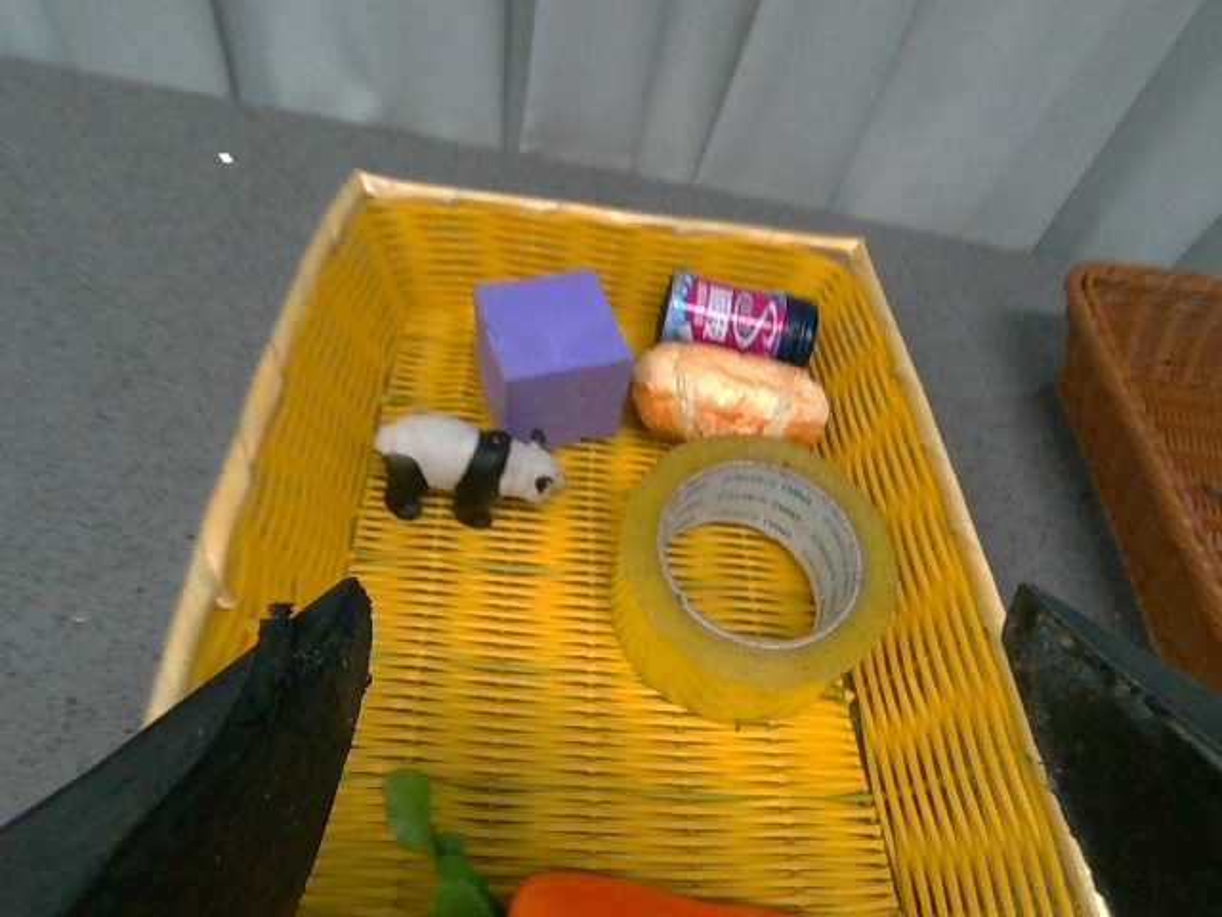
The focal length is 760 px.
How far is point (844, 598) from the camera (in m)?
0.299
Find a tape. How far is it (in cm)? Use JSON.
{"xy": [770, 486], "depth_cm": 33.2}
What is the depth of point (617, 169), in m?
0.542
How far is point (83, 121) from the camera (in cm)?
48.1
